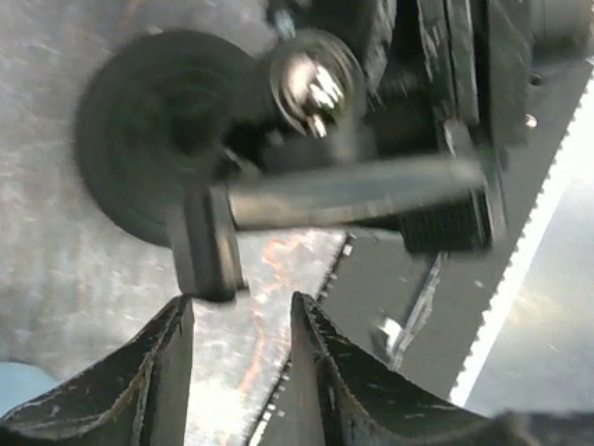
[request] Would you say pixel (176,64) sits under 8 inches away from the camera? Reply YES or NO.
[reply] NO.
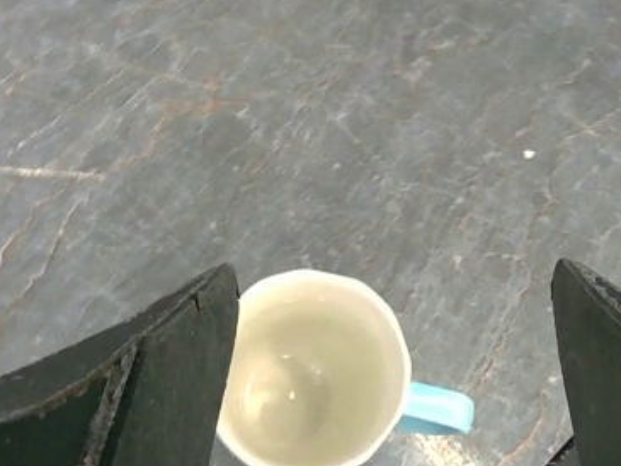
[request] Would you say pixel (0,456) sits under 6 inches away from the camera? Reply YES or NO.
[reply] YES.
